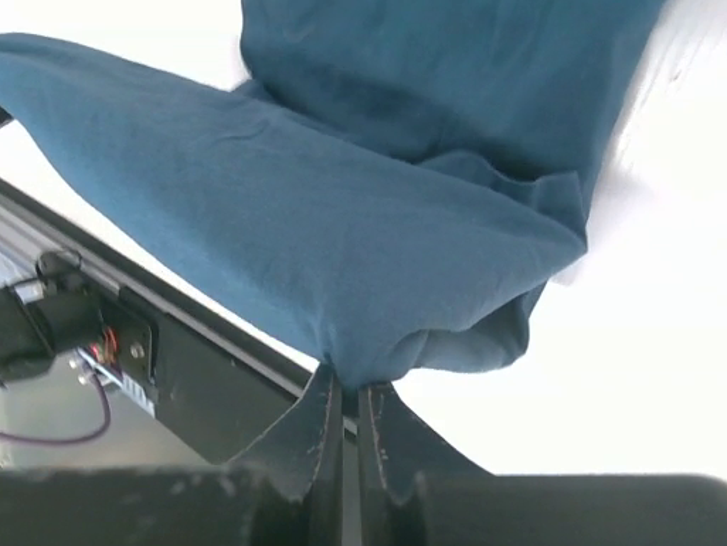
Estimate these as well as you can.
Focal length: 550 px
Next: the spot at pixel (x=620, y=484) or the spot at pixel (x=669, y=248), which is closer to the camera? Tell me briefly. -> the spot at pixel (x=620, y=484)
Verify: the spot at pixel (x=550, y=151) has smaller depth from the camera than the spot at pixel (x=533, y=470). -> Yep
So which is further, the spot at pixel (x=377, y=335) or the spot at pixel (x=408, y=4)? Answer in a sentence. -> I think the spot at pixel (x=408, y=4).
